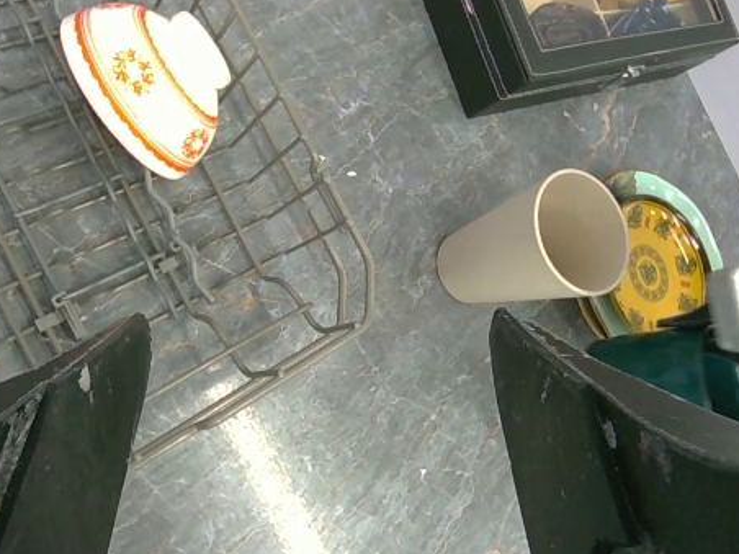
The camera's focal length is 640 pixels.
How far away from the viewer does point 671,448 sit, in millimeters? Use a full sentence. The distance between the lens and point 671,448 is 76 millimeters.
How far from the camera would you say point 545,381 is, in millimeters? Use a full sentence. In this image, the depth of point 545,381 is roughly 115 millimeters.
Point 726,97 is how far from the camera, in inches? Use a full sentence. Relative to the camera, point 726,97 sits at a depth of 31.1 inches.
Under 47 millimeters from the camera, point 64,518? no
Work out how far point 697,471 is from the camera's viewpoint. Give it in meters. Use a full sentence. From the viewpoint of this photo, point 697,471 is 0.070 meters away.
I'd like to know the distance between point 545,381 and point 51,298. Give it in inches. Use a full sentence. The distance separating point 545,381 and point 51,298 is roughly 13.3 inches.
